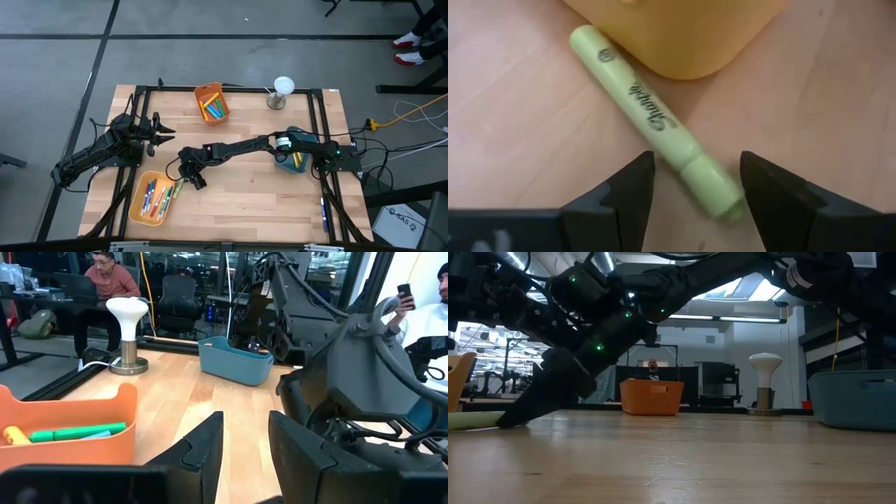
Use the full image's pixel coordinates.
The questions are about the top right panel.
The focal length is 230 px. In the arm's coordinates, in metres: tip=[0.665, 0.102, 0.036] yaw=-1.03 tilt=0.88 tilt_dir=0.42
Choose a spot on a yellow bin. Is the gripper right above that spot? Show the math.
Yellow bin: at (679, 28)
Going straight down, the gripper lands at: (694, 165)
Gap right in the image ~ -0.015 m
Gap up in the image ~ 0.038 m
Image right, in the arm's axes = (cos(yaw), sin(yaw)) = (cos(-1.03), sin(-1.03)) = (0.515, -0.857)
Image up, in the arm's axes = (-sin(yaw), cos(yaw)) = (0.857, 0.515)
Move = gap right * image right + gap up * image up = -0.015 * (0.515, -0.857) + 0.038 * (0.857, 0.515) = (0.025, 0.032) m
Goal = tip + move = (0.665, 0.102) + (0.025, 0.032) = (0.690, 0.134) m
Distance to move = sqrt(0.025**2 + 0.032**2) = 0.041 m
Lined up (within 0.02 m)? 0.041 >= 0.02, so no
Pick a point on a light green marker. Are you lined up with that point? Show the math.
Light green marker: at (651, 119)
Going straight down, the gripper lands at: (694, 165)
Gap right in the image ~ -0.022 m
Gap up in the image ~ 0.016 m
Image right, in the arm's axes = (cos(yaw), sin(yaw)) = (cos(-1.03), sin(-1.03)) = (0.515, -0.857)
Image up, in the arm's axes = (-sin(yaw), cos(yaw)) = (0.857, 0.515)
Move = gap right * image right + gap up * image up = -0.022 * (0.515, -0.857) + 0.016 * (0.857, 0.515) = (0.002, 0.027) m
Goal = tip + move = (0.665, 0.102) + (0.002, 0.027) = (0.667, 0.129) m
Distance to move = sqrt(0.002**2 + 0.027**2) = 0.027 m
Lined up (within 0.02 m)? 0.027 >= 0.02, so no
